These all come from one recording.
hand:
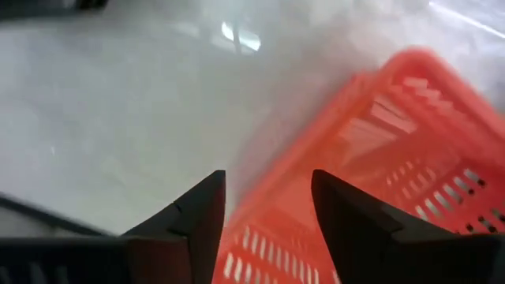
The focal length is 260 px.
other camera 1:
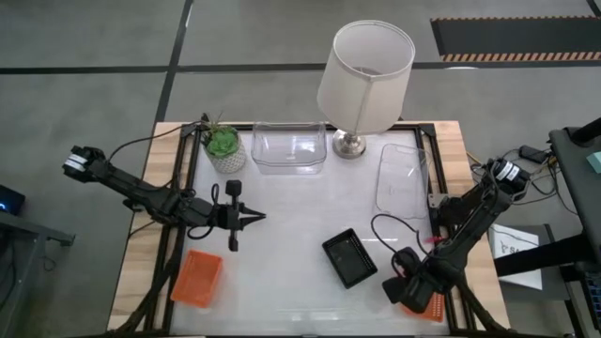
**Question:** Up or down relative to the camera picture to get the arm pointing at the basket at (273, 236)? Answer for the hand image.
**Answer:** Down.

